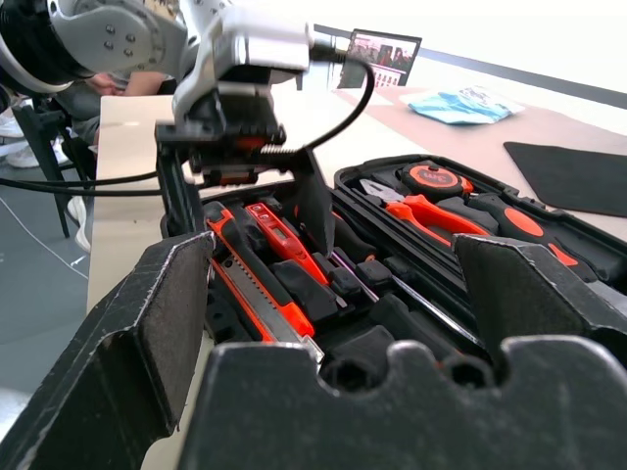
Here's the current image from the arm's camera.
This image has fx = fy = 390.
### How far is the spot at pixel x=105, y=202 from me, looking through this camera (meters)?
0.338 meters

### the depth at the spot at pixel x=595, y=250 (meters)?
0.287 meters

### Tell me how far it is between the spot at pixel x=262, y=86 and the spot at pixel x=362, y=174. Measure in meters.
0.177 meters

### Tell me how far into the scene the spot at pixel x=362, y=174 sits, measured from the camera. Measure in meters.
0.374 meters

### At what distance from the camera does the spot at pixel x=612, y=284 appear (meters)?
0.260 meters

